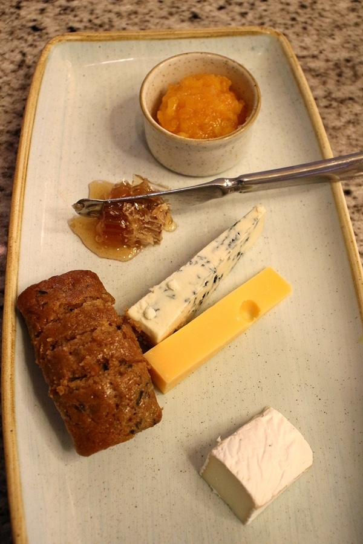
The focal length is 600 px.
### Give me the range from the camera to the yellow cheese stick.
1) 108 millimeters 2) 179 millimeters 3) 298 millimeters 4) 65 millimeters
3)

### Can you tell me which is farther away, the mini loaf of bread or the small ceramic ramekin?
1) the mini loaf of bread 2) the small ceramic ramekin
2)

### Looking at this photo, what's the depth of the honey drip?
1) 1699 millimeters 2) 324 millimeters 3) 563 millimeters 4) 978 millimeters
2)

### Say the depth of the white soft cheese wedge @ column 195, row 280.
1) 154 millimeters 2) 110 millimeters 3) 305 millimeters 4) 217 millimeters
3)

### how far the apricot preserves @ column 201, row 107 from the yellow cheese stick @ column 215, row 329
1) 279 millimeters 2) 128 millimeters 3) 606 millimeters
2)

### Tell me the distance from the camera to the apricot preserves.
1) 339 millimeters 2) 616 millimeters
1)

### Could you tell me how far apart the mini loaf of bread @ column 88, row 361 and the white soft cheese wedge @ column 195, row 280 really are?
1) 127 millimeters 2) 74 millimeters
2)

